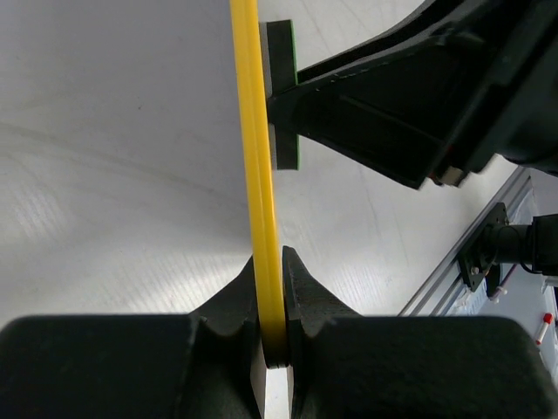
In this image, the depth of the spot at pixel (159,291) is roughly 0.228 m.
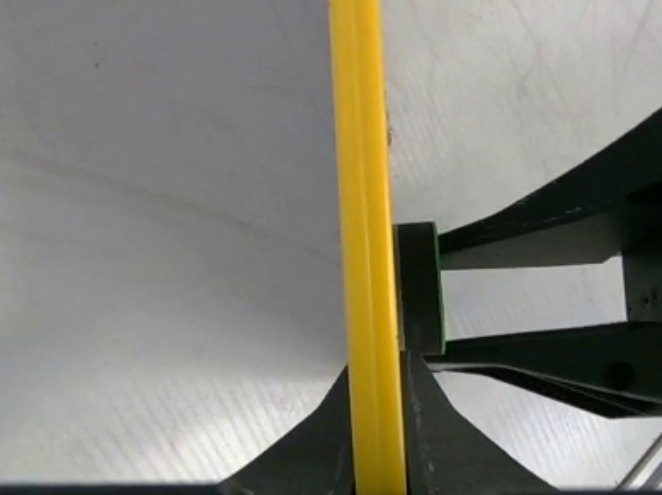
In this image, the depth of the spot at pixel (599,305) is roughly 0.365 m.
